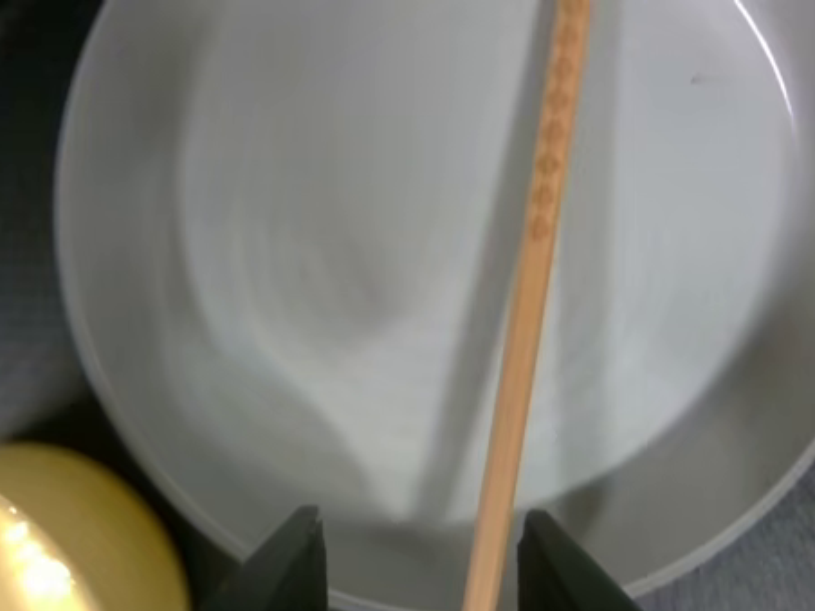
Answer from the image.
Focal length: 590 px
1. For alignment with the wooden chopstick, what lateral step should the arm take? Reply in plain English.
I'd say 0.021 m to the right.
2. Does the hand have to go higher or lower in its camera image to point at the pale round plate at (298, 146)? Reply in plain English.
Nudge it up.
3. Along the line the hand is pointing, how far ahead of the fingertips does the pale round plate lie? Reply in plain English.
0.088 m from the fingertips.
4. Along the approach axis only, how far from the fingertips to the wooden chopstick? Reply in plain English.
About 0.040 m.
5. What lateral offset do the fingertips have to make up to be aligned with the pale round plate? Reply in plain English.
About 0.030 m to the left, I think.
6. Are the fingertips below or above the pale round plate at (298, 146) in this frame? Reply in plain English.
The fingertips appear below the pale round plate at (298, 146) in the frame.
